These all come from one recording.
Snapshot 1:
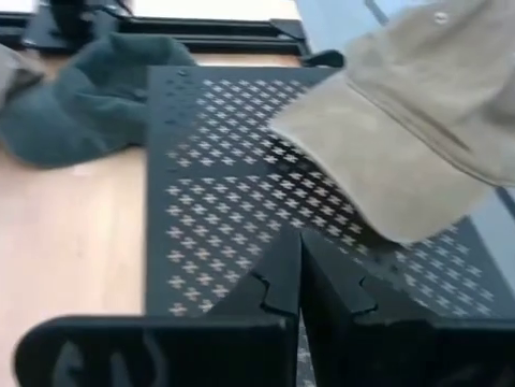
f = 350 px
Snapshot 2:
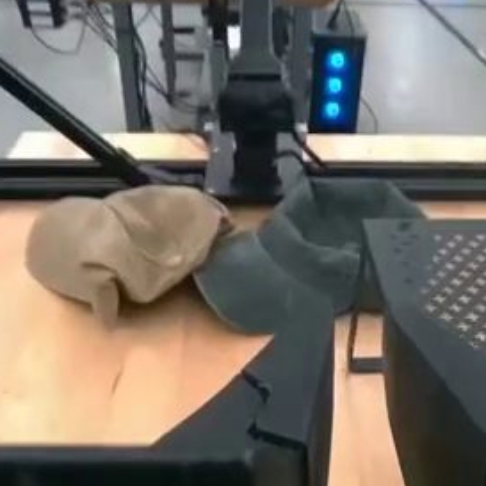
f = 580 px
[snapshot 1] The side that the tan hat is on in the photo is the right.
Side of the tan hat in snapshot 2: left.
